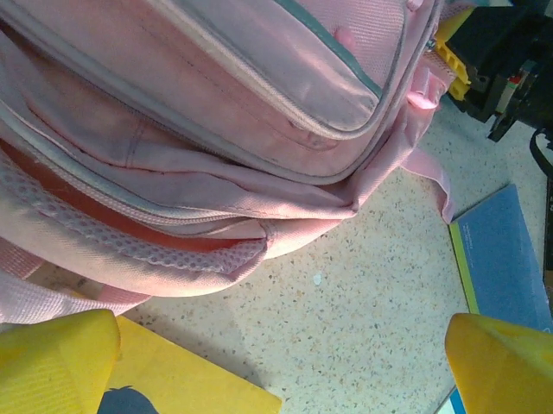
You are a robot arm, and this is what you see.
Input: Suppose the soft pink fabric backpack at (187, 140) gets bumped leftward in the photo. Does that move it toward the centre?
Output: no
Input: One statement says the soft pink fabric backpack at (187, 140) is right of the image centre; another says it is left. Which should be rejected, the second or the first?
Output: the first
